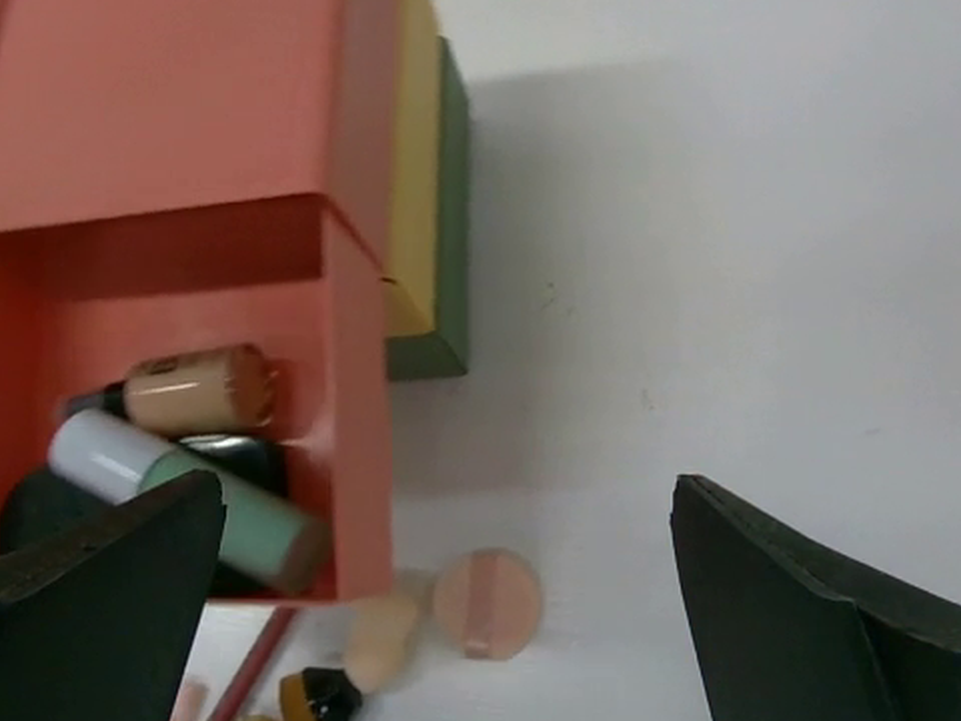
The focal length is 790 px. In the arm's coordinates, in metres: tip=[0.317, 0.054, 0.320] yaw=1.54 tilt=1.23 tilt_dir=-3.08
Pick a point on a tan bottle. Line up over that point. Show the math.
Tan bottle: at (219, 389)
Where the gripper would land: (609, 607)
Error right in the image ≈ -0.135 m
Error up in the image ≈ 0.075 m
Image right, in the arm's axes = (cos(yaw), sin(yaw)) = (cos(1.54), sin(1.54)) = (0.031, 1.000)
Image up, in the arm's axes = (-sin(yaw), cos(yaw)) = (-1.000, 0.031)
Move = error right × image right + error up × image up = -0.135 × (0.031, 1.000) + 0.075 × (-1.000, 0.031) = (-0.079, -0.133) m
Target = tip + move = (0.317, 0.054) + (-0.079, -0.133) = (0.238, -0.079) m
Length of the move = √((-0.079)² + (-0.133)²) = 0.155 m
Lined up already (within 0.02 m)? 0.155 ≥ 0.02, so no
